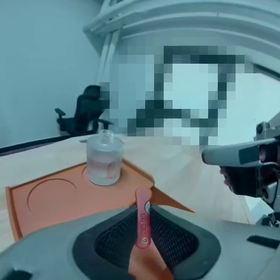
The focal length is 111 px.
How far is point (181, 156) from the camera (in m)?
0.58
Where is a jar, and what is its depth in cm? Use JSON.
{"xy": [105, 158], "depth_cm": 17.1}
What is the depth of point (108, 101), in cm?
141.0
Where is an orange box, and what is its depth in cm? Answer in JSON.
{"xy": [47, 202], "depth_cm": 13.4}
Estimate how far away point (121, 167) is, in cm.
25.9
